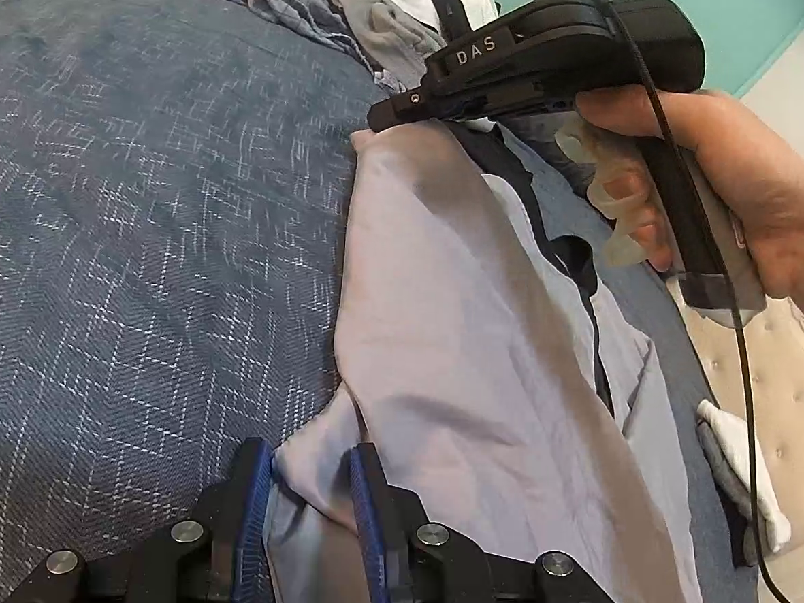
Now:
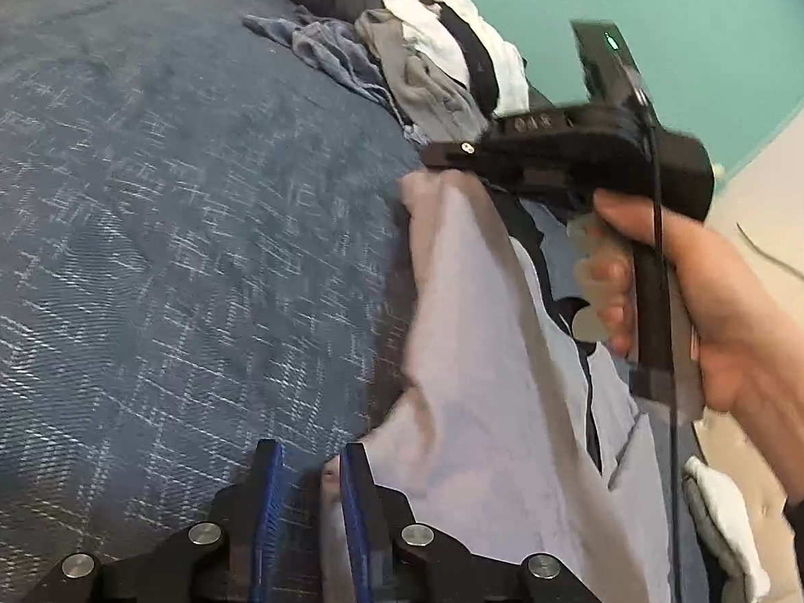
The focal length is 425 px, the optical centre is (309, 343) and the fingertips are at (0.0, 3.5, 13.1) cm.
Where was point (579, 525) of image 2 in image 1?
[596, 484]
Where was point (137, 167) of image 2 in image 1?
[67, 128]
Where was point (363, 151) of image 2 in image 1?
[327, 96]
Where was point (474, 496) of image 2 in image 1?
[469, 458]
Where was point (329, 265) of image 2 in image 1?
[287, 208]
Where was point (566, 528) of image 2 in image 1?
[583, 491]
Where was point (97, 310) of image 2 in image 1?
[16, 276]
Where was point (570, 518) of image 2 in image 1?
[587, 479]
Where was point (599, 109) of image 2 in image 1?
[547, 9]
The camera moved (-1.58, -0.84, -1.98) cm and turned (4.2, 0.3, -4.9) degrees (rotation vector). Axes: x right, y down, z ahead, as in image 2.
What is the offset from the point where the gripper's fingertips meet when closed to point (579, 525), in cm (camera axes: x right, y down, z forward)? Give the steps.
Same point in image 1: (596, 484)
Lens distortion: too large to triangulate
Estimated depth ≈ 18.9 cm
Right of the camera ≈ 15.3 cm
Down from the camera ≈ 10.3 cm
Offset = (right, down, depth) - fingertips = (15.3, 10.3, 18.9) - (0.0, 3.5, 13.1) = (15.3, 6.8, 5.8) cm
Between the fingers? no
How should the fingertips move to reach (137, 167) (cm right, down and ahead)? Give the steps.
Same point in image 1: (67, 128)
Lens distortion: too large to triangulate
Estimated depth ≈ 15.5 cm
Right of the camera ≈ -7.1 cm
Down from the camera ≈ -7.3 cm
Offset = (right, down, depth) - fingertips = (-7.1, -7.3, 15.5) - (0.0, 3.5, 13.1) = (-7.1, -10.8, 2.4) cm
Between the fingers? no
